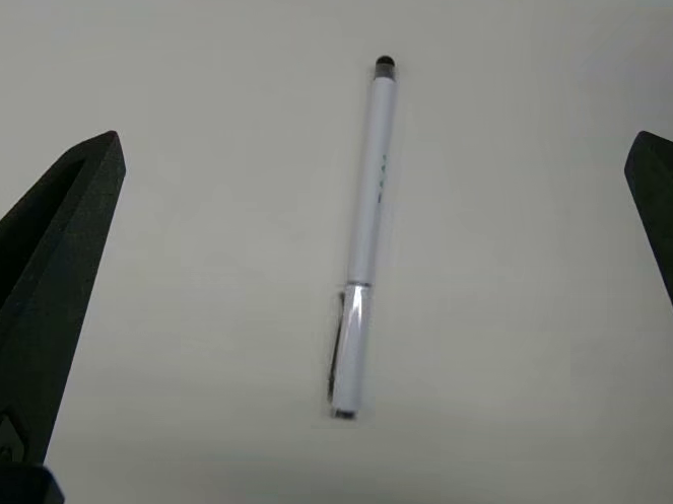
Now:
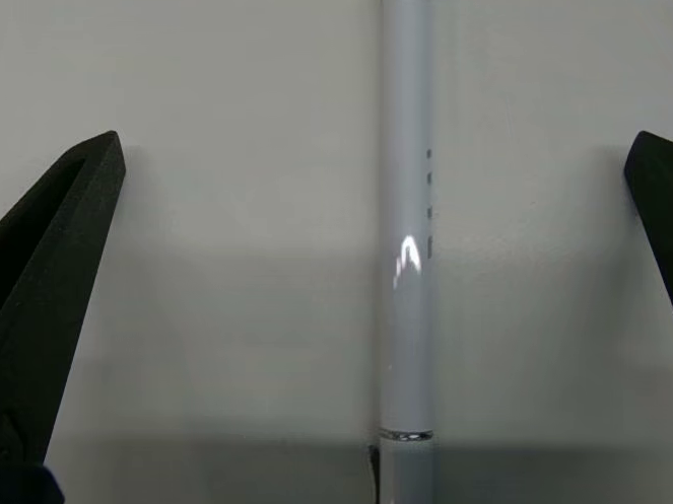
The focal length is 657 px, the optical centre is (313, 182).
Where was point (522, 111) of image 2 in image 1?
[429, 170]
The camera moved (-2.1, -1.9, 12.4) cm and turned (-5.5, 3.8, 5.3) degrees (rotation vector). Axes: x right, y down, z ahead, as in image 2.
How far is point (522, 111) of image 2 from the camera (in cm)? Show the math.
Match in image 1: (429, 170)
Lens distortion: small
Corrected for the turn = (429, 170) rotated by (5.5, -3.8, -5.3) degrees = (381, 98)
Parallax in x = 381 - 522 = -141 px
Pixels from centre = 381 - 313 = 68 px
Depth = (focal length · move right - pixels from centre · move ahead) / parallax = (657 · (-2.1) - 68 · 12.4) / (-141) = (-1379.7 - 843.2) / (-141) = -2222.9 / (-141) = 15.8 cm
